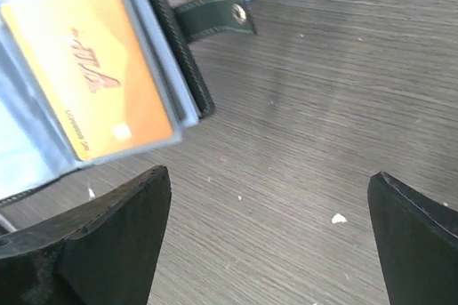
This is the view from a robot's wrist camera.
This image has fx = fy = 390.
In a y-up frame laid over the photo, is the y component of the offset vector from the orange-gold credit card @ (70,26) toward the wallet @ (50,84) negative or positive? -> Negative
If the arm jogs its gripper a bit to the left in the camera image, does that move it toward or away from the orange-gold credit card @ (70,26)? -> Toward
If you push the wallet @ (50,84) toward the centre of the photo, on which side of it are you, left or right? -> Left
